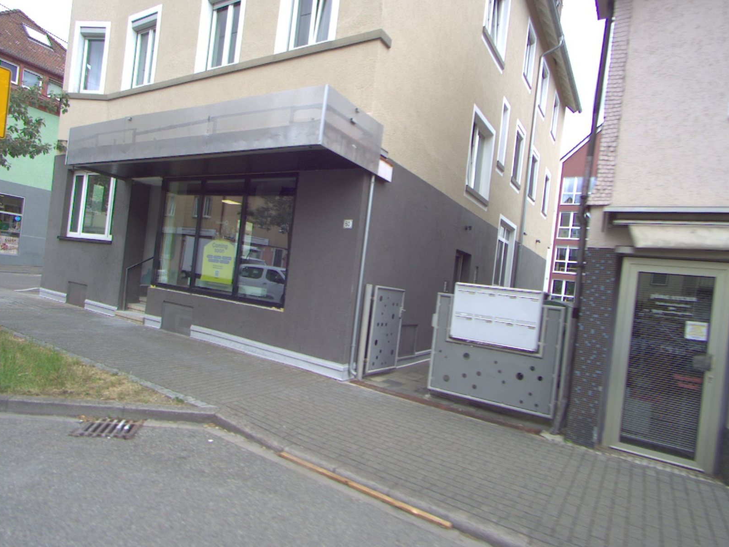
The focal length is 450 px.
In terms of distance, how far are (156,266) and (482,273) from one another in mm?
7868

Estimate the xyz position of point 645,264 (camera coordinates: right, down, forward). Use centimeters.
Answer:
(306, -10, 510)

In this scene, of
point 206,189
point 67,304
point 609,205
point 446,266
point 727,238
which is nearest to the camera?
point 727,238

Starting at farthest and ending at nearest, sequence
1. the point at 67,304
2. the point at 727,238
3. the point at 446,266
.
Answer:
the point at 67,304
the point at 446,266
the point at 727,238

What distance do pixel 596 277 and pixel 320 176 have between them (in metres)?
4.03

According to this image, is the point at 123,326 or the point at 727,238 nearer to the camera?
the point at 727,238

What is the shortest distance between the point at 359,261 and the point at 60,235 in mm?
8923

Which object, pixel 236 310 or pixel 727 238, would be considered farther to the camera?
pixel 236 310

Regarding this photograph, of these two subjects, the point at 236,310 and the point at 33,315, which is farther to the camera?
the point at 33,315

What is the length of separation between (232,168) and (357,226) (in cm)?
254

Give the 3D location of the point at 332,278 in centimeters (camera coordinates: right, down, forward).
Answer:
(-49, 7, 670)

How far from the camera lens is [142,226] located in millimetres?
9890

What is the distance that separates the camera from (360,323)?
266 inches

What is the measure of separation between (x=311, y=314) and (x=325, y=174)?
207 cm

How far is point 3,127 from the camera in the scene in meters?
4.08

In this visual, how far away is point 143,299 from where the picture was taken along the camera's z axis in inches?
390

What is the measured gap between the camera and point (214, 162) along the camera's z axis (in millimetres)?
7239

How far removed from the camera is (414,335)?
8.53 m

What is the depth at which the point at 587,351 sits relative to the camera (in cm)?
502

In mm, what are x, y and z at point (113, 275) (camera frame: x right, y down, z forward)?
(-5598, 48, 9701)

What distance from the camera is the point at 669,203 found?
4.70 metres

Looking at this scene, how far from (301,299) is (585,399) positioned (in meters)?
4.02

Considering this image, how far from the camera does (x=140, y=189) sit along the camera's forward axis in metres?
9.77
